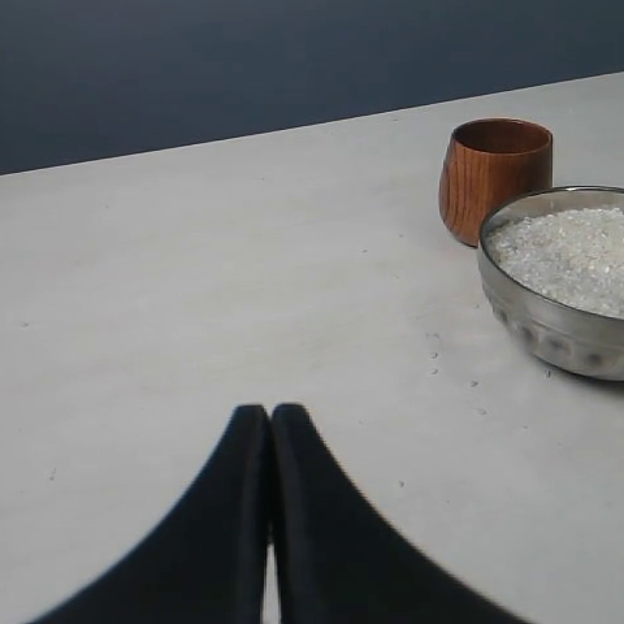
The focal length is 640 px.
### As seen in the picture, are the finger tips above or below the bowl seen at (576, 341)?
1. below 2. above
1.

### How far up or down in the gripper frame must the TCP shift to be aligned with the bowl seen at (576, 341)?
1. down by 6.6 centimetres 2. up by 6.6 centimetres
1.

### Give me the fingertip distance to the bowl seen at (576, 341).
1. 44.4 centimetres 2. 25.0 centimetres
2.

